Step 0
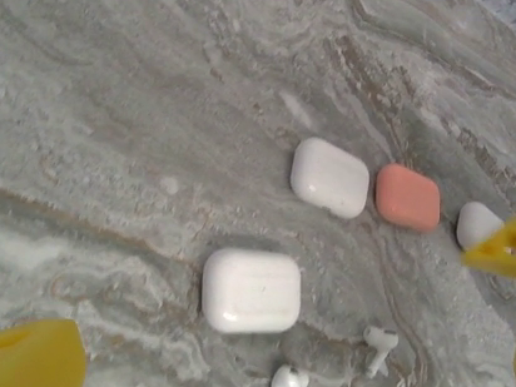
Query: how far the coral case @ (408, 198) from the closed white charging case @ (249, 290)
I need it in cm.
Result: 15.3
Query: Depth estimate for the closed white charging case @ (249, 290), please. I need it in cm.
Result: 26.5
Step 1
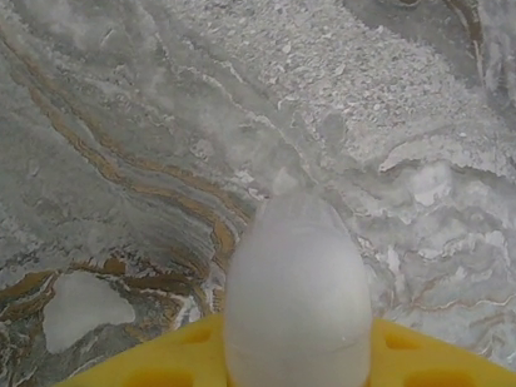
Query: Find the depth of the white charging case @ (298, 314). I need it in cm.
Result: 6.6
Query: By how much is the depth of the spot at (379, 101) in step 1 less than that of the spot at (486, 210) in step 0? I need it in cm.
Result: 22.5
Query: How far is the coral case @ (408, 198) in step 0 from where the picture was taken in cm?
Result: 35.5
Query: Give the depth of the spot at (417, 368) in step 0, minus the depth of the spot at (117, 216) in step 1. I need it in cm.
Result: 21.4
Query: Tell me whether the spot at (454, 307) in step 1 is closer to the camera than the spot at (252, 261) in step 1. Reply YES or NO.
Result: NO
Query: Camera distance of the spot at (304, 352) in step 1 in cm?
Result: 6.5
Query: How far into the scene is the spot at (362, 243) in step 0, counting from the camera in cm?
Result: 34.7
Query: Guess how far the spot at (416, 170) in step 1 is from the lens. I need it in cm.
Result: 19.0
